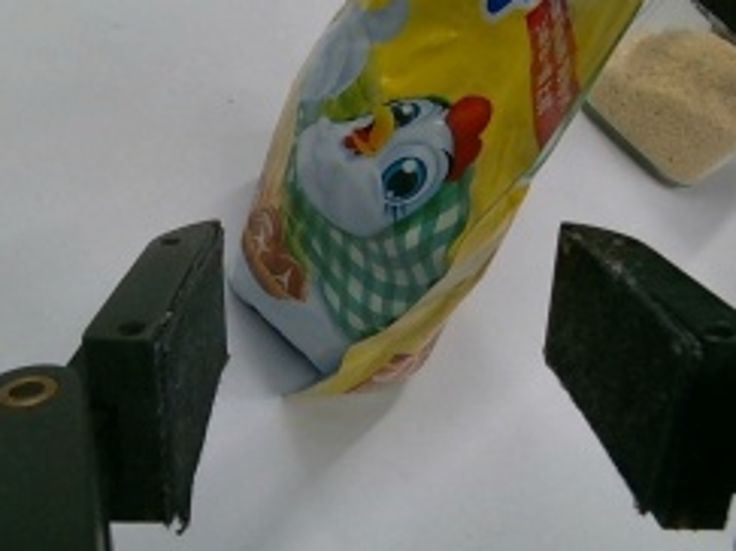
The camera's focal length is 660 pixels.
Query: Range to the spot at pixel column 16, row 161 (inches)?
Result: 7.3 in.
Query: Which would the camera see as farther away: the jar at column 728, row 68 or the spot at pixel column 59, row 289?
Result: The jar at column 728, row 68.
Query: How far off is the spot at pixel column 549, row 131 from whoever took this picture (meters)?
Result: 0.101 m.
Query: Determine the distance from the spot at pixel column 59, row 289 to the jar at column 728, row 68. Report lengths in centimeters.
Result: 25.5 cm.
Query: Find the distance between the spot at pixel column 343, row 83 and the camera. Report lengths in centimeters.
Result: 14.1 cm.
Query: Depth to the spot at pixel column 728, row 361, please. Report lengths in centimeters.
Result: 7.5 cm.
